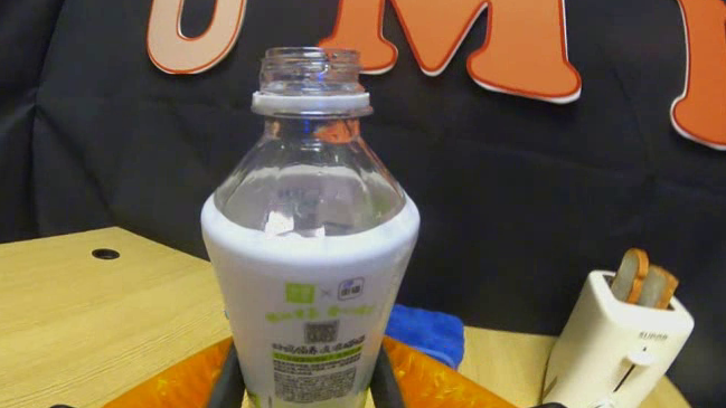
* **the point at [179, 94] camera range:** 21.7 inches
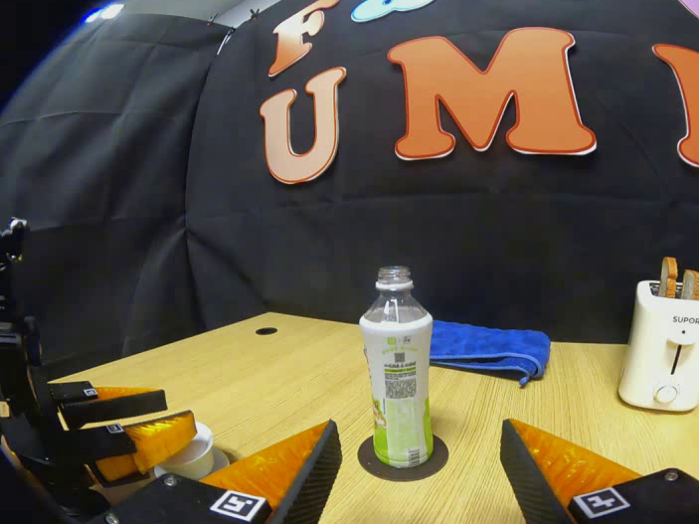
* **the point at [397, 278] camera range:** 9.4 inches
